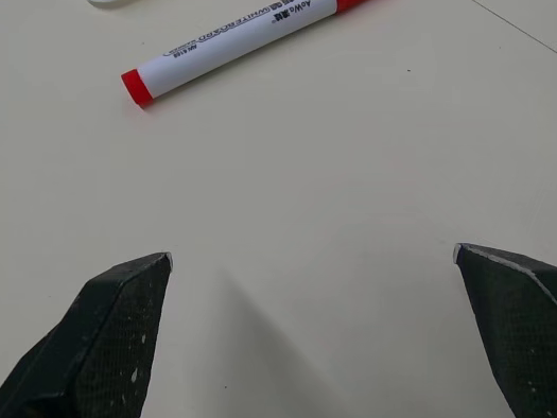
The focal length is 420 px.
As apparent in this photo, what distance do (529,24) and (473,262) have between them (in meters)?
0.148

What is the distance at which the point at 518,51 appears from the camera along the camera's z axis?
0.587 feet

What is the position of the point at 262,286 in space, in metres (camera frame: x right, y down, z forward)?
(-0.005, 0.024, 0.129)

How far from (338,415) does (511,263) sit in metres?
0.062

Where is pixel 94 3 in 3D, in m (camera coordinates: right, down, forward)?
(-0.093, -0.104, 0.210)

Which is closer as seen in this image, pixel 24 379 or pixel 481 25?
pixel 24 379

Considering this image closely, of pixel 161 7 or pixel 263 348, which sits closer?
pixel 263 348

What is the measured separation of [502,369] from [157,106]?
15.2cm

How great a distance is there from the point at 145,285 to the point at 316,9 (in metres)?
0.148

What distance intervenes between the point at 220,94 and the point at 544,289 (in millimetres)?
141

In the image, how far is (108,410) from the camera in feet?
0.212

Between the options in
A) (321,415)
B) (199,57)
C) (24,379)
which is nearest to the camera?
(24,379)

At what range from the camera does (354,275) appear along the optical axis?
0.127 m

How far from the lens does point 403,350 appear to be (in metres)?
0.115

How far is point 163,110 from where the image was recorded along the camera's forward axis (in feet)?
0.567

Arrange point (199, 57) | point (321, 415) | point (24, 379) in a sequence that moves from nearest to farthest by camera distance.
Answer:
point (24, 379) → point (321, 415) → point (199, 57)

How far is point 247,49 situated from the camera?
178 millimetres

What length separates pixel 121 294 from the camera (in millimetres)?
71

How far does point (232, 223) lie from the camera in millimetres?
141

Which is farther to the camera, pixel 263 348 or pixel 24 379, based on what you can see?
pixel 263 348

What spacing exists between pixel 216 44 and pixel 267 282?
0.335ft

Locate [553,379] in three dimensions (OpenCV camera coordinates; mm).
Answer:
(44, 27, 66)

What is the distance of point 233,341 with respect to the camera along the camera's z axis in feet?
0.396
